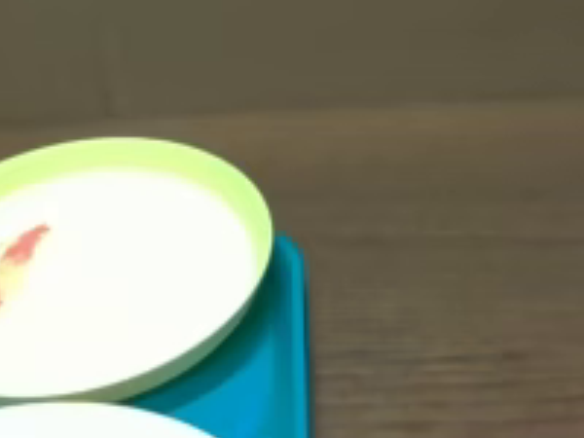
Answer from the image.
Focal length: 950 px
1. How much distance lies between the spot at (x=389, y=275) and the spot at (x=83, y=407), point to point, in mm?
About 169 mm
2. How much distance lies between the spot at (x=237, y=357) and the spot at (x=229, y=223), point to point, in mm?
About 80 mm
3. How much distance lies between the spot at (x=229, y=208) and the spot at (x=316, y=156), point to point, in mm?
About 117 mm
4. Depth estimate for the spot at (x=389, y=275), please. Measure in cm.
About 46 cm
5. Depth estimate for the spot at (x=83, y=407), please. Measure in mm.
About 348 mm
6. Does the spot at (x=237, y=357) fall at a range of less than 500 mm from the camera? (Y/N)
Y
